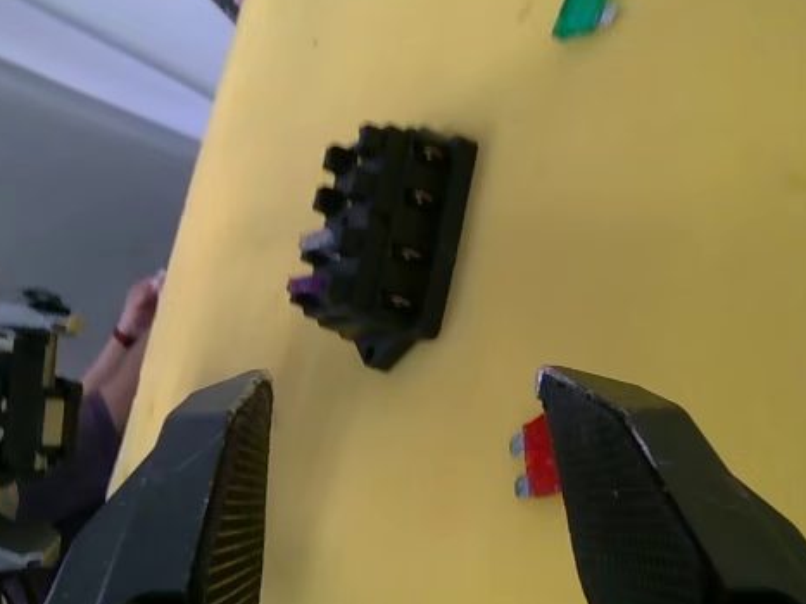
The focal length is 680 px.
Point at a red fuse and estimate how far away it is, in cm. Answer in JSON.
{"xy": [537, 453], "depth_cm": 14.3}
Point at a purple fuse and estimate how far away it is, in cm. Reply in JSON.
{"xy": [308, 290], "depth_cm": 21.1}
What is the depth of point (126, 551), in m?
0.059
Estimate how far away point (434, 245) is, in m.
0.202
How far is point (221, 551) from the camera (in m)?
0.065
